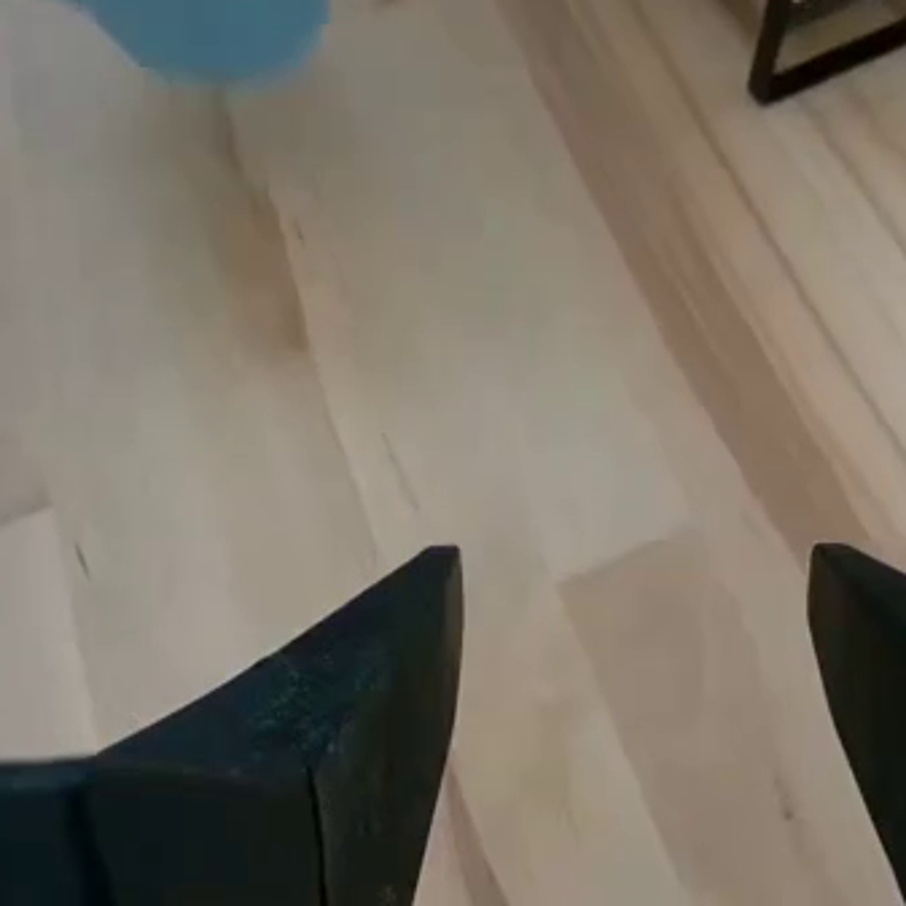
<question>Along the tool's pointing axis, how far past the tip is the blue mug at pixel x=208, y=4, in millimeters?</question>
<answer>roughly 116 mm</answer>
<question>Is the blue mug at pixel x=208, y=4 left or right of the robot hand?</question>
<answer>left</answer>
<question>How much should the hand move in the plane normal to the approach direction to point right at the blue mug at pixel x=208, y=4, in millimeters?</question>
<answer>89 mm left / 76 mm up</answer>
